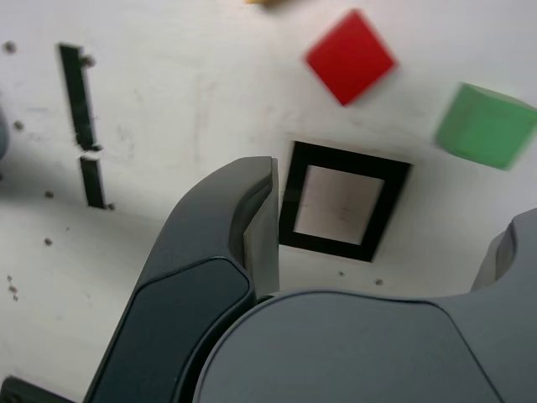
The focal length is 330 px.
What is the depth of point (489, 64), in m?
0.213
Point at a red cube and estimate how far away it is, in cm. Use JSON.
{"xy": [351, 58], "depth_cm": 19.0}
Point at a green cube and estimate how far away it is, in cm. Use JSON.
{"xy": [485, 129], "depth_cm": 19.9}
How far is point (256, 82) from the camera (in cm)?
24.0
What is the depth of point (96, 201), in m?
0.320
